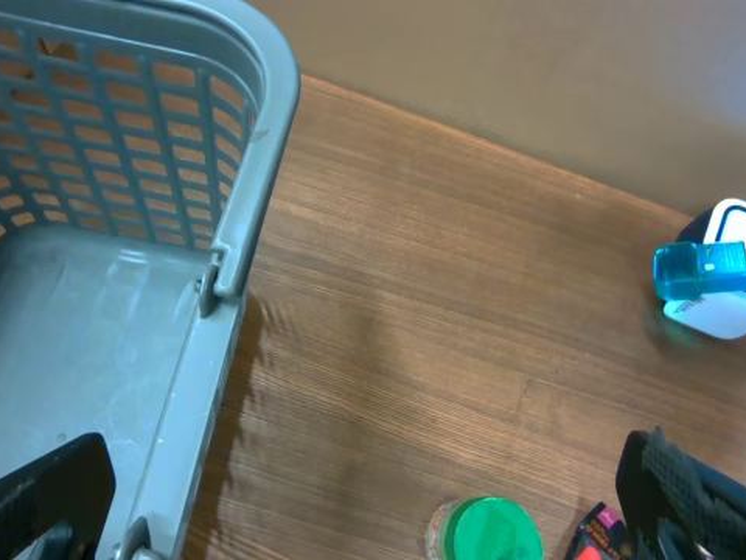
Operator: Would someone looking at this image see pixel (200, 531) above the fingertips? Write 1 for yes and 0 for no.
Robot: 0
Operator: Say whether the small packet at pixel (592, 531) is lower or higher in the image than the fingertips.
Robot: lower
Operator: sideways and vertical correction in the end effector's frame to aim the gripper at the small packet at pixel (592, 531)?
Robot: right: 197 millimetres / down: 316 millimetres
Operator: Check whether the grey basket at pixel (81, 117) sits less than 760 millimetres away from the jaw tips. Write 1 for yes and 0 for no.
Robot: 1
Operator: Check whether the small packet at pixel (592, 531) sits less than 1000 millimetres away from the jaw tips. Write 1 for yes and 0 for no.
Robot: 1
